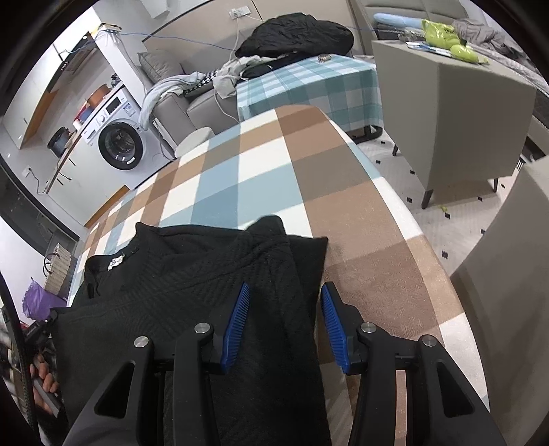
**Question:** Compare the spot at (281,287) with the spot at (150,167): which one is closer to the camera?
**Answer:** The spot at (281,287) is closer to the camera.

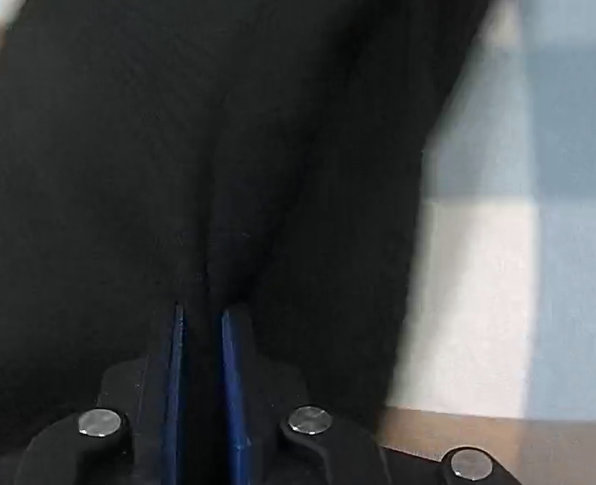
**Question:** Compare the spot at (498,418) with the spot at (482,227): which one is closer to the camera?
**Answer:** The spot at (498,418) is closer to the camera.

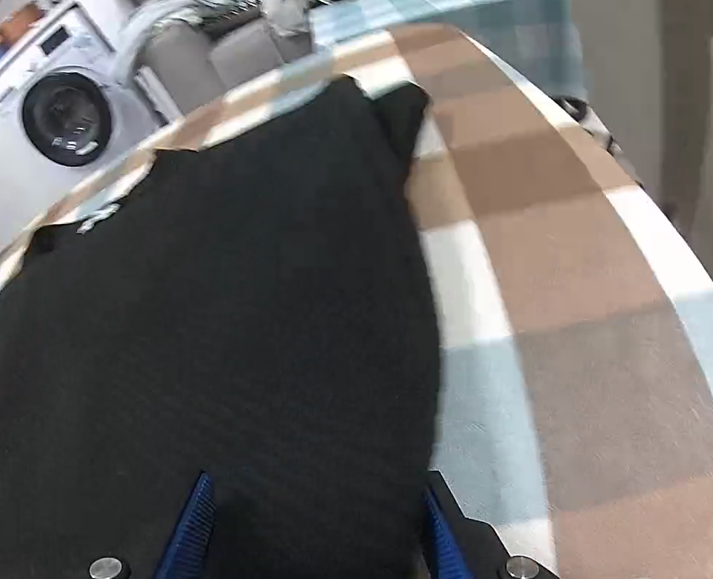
**Question:** Compare the spot at (36,190) with the spot at (3,108): which one is closer to the camera?
**Answer:** The spot at (3,108) is closer to the camera.

